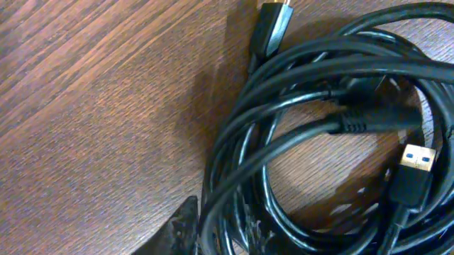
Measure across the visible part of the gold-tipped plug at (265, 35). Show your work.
Actual size ≈ 1.2 cm
Edge pixels: (253, 31), (280, 42)
Size in pixels = √((280 − 253)² + (42 − 31)²) = 29 px
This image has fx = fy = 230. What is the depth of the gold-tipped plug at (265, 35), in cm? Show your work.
Distance = focal length × actual size ÷ size in pixels = 230 × 1.2 ÷ 29 = 9.5 cm
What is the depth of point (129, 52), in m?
0.104
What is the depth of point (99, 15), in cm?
10.0
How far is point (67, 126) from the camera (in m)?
0.107
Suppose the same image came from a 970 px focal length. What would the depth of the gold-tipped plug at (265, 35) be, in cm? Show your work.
Distance = focal length × actual size ÷ size in pixels = 970 × 1.2 ÷ 29 = 40.1 cm
